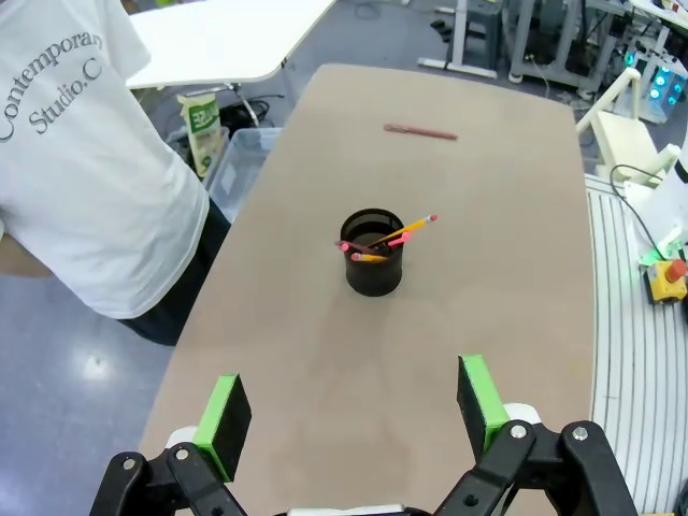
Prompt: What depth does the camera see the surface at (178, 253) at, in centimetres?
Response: 72.6 centimetres.

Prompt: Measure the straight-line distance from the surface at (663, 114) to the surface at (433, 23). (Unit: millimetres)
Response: 1915 millimetres.

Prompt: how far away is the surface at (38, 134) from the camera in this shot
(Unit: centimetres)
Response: 39.0 centimetres.

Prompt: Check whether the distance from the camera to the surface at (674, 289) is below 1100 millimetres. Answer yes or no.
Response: Yes.

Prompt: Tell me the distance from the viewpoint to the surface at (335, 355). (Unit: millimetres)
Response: 520 millimetres.

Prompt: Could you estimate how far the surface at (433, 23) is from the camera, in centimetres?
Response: 263.1 centimetres.

